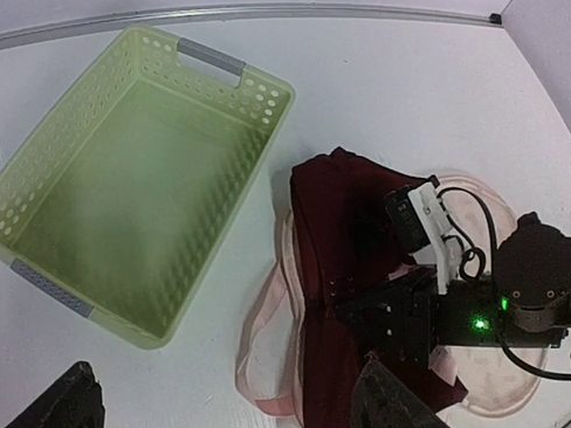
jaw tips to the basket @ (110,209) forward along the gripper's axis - 0.294 m.
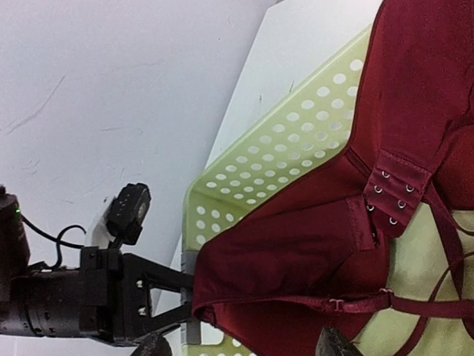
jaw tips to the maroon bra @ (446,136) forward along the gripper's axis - 0.086 m.
